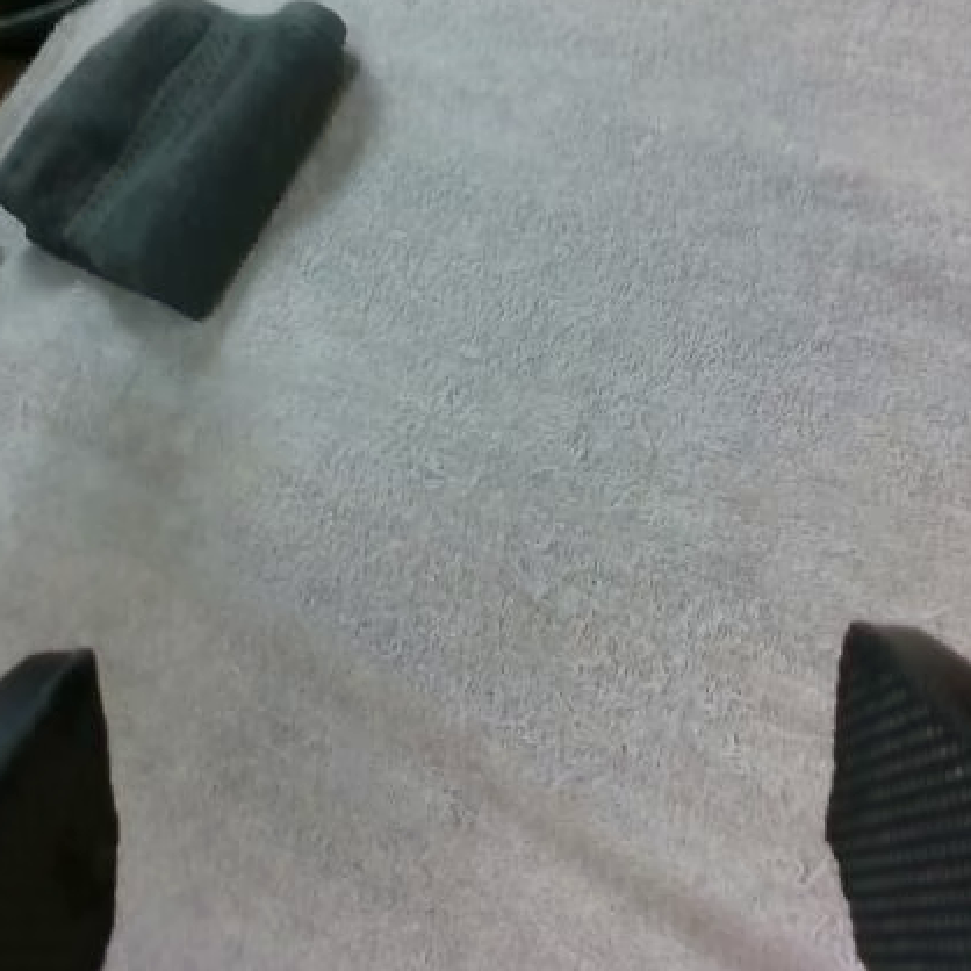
Query: Can you tell whether the folded towel is broader than 30 centimeters? Reply YES or NO.
Result: NO.
